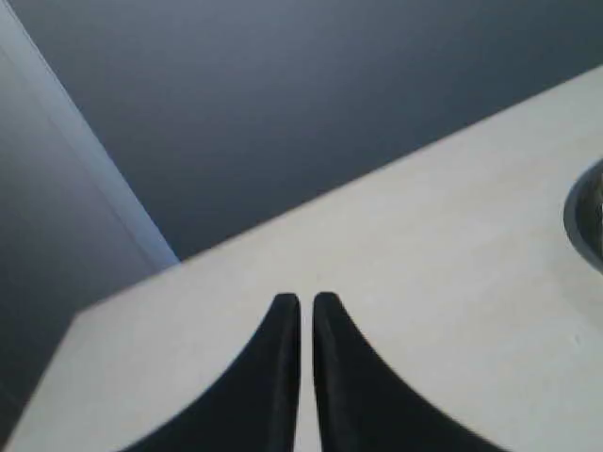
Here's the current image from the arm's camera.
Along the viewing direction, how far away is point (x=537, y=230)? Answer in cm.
Its depth is about 45.1 cm.

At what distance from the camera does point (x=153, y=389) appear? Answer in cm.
The depth is 51.8 cm.

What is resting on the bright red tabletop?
The tabletop is pale cream, not red.

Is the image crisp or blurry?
Blurry and soft

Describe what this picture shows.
A mostly empty pale tabletop stands before a plain grey-blue background, with dark gripper fingers at the bottom and part of a dark, rounded object at the right edge.

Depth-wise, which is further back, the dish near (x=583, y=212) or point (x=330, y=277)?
I think point (x=330, y=277).

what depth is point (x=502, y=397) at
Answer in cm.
Maybe 31.9 cm.

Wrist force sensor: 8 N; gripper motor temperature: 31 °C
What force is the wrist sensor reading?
8 N

